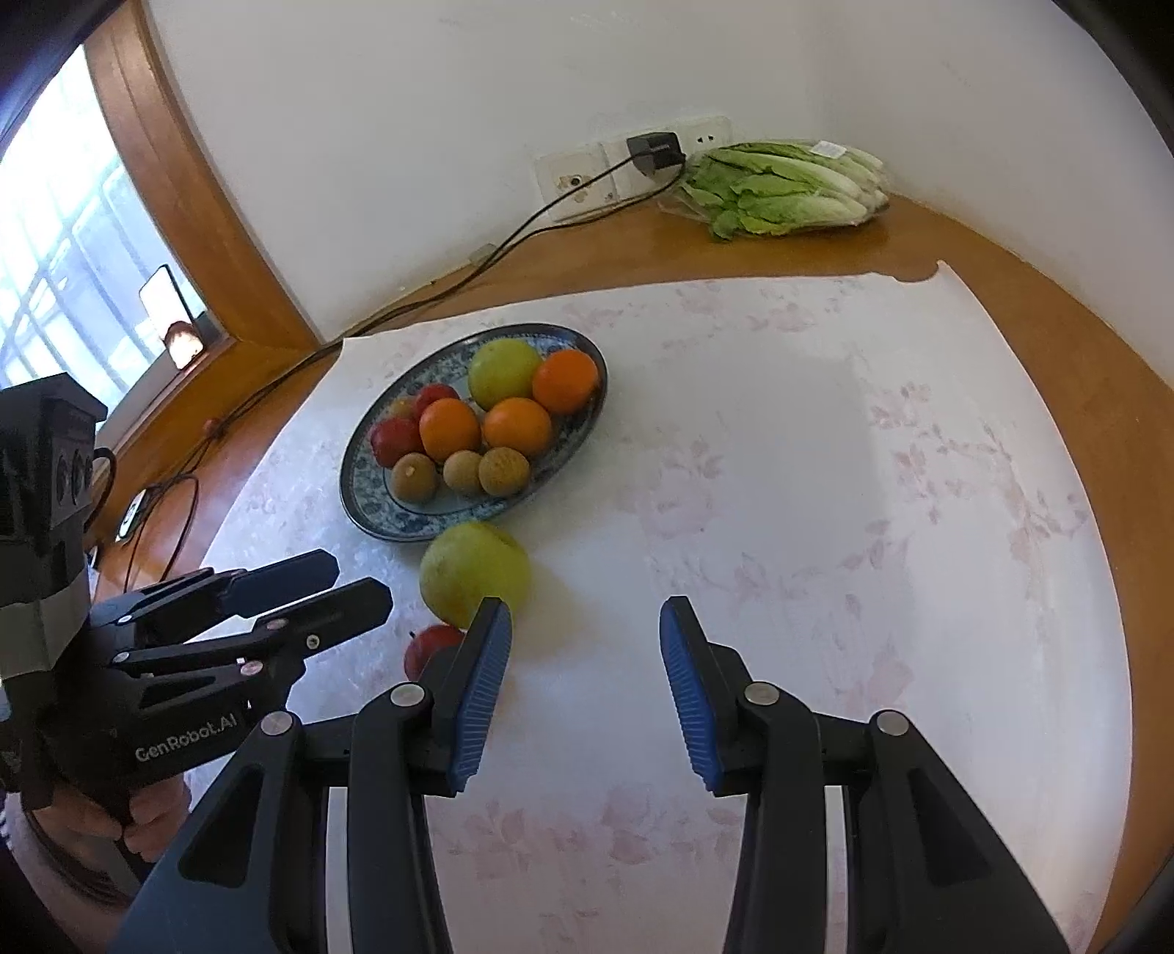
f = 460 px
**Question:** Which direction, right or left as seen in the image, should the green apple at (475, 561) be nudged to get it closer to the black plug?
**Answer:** Right.

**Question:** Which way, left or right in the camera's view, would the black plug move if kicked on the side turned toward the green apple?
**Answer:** Right.

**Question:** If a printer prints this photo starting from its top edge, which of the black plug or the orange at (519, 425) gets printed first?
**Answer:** The black plug.

